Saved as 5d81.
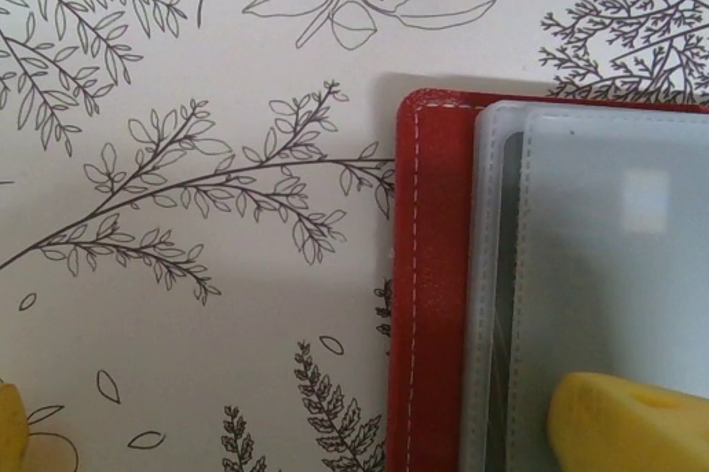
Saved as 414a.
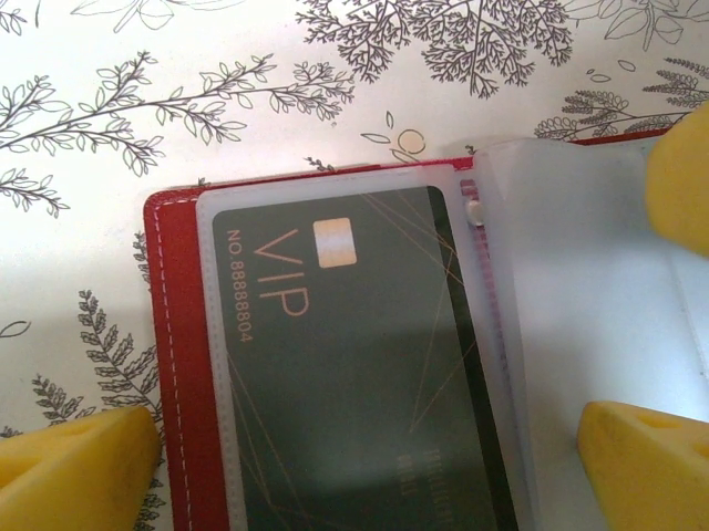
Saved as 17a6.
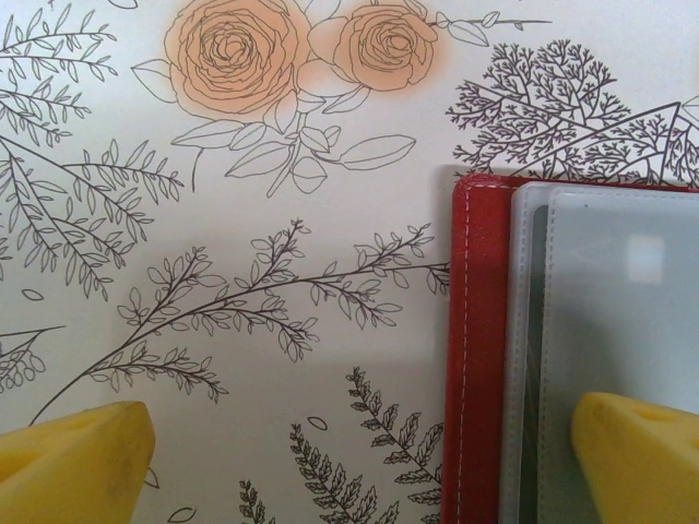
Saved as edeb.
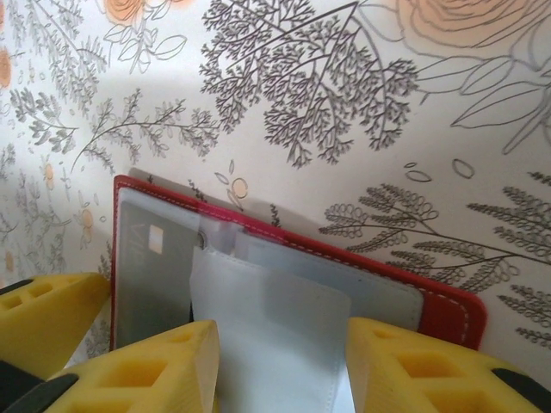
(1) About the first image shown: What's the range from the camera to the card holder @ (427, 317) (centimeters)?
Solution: about 9.5 cm
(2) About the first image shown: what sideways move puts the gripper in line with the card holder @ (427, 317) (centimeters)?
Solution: right: 2.4 cm
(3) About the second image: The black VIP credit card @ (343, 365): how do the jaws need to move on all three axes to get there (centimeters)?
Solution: left: 0.5 cm, up: 1.2 cm and forward: 0.5 cm
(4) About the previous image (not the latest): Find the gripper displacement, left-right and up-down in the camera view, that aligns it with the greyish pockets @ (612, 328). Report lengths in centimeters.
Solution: right: 6.0 cm and up: 1.4 cm
